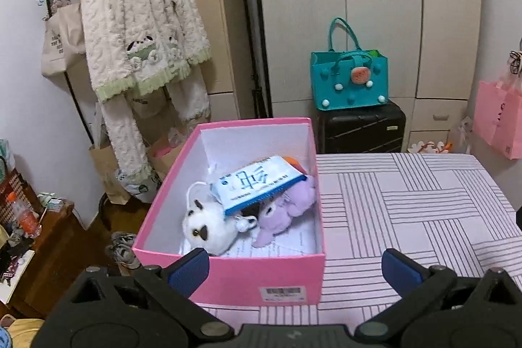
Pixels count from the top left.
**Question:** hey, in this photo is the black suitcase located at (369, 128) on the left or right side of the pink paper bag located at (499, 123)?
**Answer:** Left.

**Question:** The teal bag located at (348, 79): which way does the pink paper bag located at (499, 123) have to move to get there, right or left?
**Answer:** Left.

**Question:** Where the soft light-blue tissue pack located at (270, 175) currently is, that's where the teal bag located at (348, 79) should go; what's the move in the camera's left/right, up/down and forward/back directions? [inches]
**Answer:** 9.5 inches to the left; 15.3 inches down; 22.1 inches back.

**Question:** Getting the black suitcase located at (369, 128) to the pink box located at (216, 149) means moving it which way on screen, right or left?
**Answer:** Left.

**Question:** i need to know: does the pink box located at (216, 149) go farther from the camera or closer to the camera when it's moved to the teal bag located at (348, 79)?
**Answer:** Farther.

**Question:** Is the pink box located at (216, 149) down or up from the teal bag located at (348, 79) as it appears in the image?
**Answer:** Down.

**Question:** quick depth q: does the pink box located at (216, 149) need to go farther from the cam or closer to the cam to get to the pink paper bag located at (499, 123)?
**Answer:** Farther.

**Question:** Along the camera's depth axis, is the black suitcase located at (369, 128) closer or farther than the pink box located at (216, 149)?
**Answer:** Farther.

